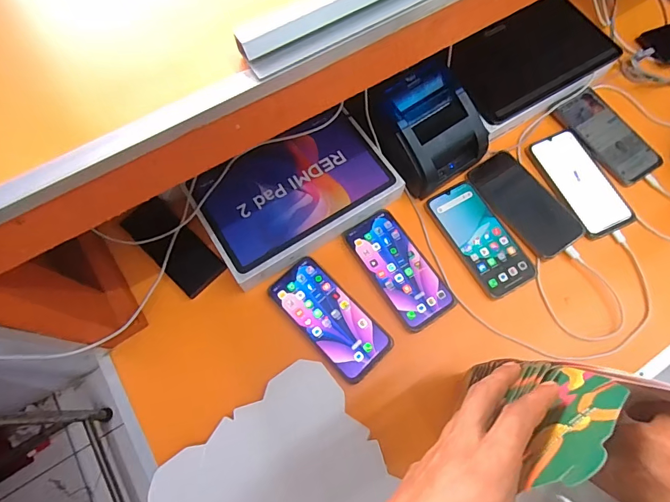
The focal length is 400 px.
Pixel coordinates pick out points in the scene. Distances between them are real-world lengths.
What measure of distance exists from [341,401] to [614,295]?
397mm

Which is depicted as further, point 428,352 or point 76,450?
point 76,450

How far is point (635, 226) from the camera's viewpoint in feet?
1.895

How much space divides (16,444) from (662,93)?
6.403 feet

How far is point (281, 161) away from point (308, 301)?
204mm

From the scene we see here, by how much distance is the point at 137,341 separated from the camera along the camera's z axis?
0.515 meters

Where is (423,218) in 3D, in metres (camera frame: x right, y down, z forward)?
(0.131, -0.048, 0.592)

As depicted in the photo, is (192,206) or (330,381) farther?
(192,206)

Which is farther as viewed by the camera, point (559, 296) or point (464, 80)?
point (464, 80)

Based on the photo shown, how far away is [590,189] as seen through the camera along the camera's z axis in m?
0.597

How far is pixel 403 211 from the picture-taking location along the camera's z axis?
1.954 ft

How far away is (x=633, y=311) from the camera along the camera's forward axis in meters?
0.539

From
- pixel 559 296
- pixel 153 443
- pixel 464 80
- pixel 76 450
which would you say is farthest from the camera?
pixel 76 450

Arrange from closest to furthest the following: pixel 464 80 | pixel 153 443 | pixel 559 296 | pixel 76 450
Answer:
pixel 153 443 → pixel 559 296 → pixel 464 80 → pixel 76 450

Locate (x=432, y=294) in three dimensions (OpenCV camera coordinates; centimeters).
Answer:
(13.2, 6.0, 54.4)

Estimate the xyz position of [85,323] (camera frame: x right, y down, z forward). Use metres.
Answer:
(-0.280, 0.082, 0.450)

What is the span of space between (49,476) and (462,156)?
164.0cm

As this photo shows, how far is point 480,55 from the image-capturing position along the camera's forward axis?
65.2cm

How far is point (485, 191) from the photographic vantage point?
0.598 metres

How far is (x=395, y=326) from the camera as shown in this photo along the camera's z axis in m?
0.529

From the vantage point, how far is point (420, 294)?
0.545 metres

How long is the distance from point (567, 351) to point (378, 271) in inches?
10.55

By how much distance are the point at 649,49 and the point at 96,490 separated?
1833 millimetres
